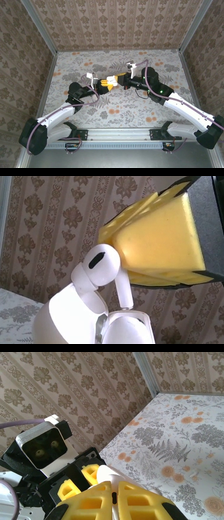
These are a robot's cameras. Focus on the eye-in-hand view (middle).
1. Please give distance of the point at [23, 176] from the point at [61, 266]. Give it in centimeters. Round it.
31
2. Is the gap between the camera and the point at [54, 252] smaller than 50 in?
Yes.
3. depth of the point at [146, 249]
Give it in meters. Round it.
0.10
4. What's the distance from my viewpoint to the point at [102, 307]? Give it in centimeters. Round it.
9
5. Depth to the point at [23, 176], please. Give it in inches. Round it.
31
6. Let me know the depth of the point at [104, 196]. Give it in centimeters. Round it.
74
